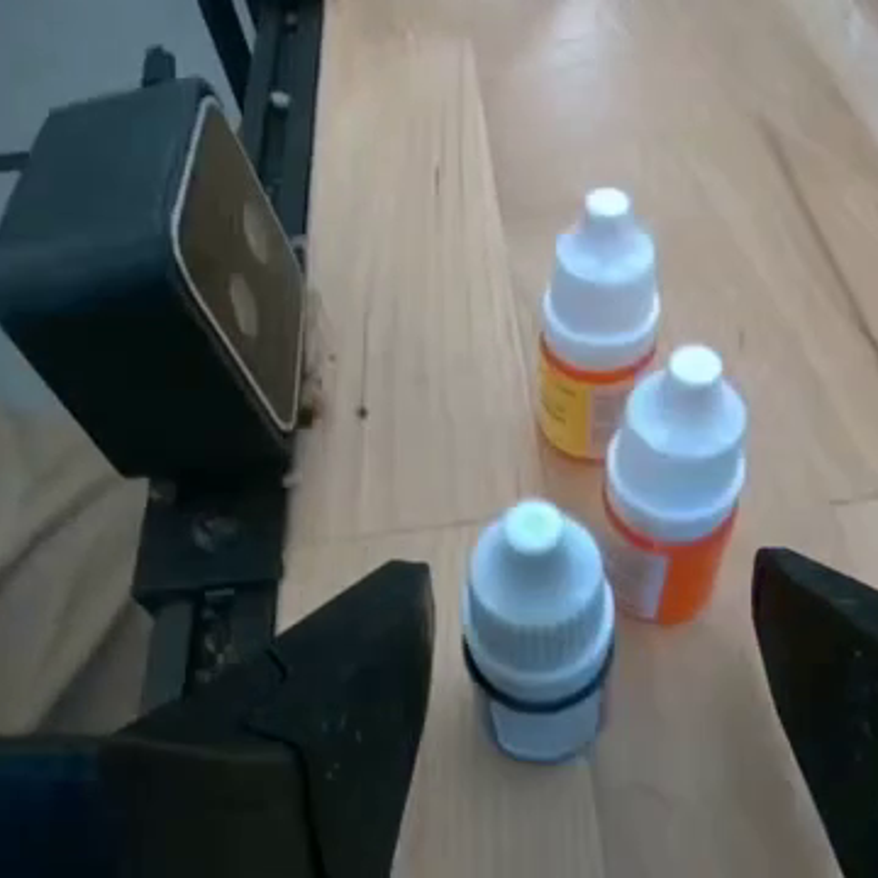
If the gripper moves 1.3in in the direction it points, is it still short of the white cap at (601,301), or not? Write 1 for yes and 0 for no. 0
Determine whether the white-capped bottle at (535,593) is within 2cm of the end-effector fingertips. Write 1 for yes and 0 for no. 0
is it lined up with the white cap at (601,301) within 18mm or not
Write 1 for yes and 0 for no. 0
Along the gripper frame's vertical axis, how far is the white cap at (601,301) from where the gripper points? up: 1.4in
